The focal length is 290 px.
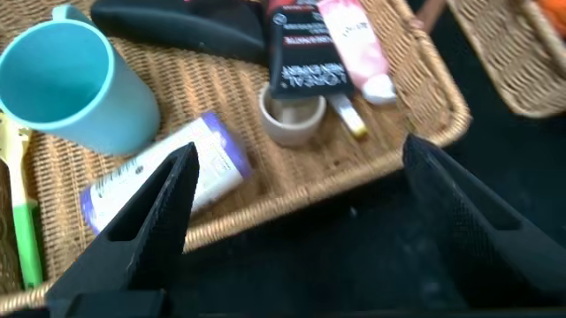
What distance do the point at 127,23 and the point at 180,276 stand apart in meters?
0.240

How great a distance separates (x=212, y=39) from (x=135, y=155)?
0.435ft

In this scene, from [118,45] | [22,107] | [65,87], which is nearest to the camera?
[22,107]

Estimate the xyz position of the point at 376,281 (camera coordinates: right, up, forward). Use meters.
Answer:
(0.085, -0.106, 0.245)

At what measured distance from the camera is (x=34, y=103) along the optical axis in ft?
0.656

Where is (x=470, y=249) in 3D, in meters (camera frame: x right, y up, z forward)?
(0.055, -0.026, 0.081)

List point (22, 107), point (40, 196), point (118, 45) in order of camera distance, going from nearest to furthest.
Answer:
point (22, 107) < point (40, 196) < point (118, 45)

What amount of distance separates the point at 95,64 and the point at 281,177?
7.03 inches

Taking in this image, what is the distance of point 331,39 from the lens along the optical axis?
9.80 inches

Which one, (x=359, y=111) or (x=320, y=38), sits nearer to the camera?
(x=320, y=38)

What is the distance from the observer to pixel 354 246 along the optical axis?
0.831 feet

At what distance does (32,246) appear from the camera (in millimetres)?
241

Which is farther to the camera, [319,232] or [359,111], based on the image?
[359,111]

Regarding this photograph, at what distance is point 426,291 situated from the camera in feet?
0.793

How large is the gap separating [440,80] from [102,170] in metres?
0.306

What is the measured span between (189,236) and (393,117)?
21.2 centimetres

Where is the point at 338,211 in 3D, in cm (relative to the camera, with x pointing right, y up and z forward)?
(5.6, -4.9, 26.2)

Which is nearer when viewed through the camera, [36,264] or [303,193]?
[303,193]

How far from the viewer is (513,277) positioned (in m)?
0.067

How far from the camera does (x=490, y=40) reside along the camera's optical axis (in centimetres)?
28.3

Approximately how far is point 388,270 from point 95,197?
24.8 centimetres

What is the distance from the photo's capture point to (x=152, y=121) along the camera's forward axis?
0.844 feet

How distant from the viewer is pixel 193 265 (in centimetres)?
25.1
